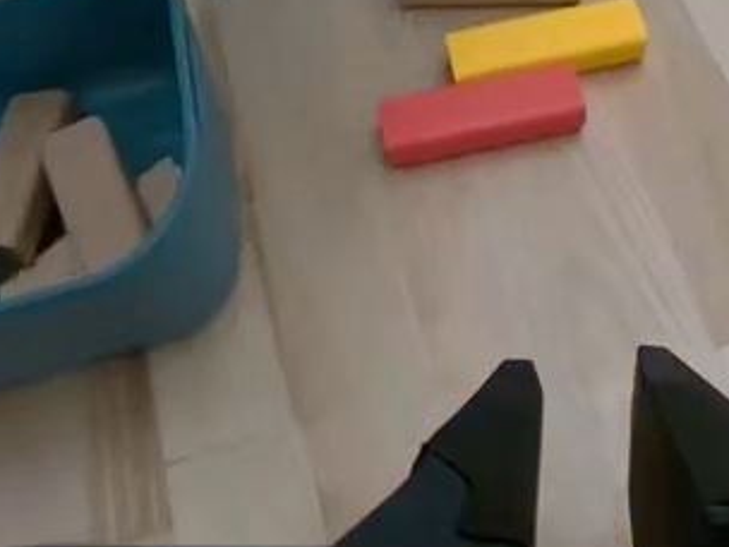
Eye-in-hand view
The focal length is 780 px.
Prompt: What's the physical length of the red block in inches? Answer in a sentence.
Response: That's around 2.9 in.

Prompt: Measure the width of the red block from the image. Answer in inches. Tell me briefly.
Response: Just about 1.0 in.

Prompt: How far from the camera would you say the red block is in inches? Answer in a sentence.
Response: The camera is 11.2 in from the red block.

